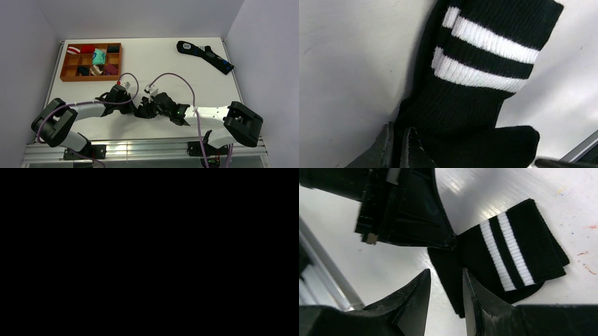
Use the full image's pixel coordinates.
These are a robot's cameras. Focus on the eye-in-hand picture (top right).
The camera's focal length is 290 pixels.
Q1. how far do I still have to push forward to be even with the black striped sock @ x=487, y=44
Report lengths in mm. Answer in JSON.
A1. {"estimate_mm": 27}

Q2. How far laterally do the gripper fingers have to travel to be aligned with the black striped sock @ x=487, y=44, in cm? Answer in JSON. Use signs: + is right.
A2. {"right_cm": 4.2}

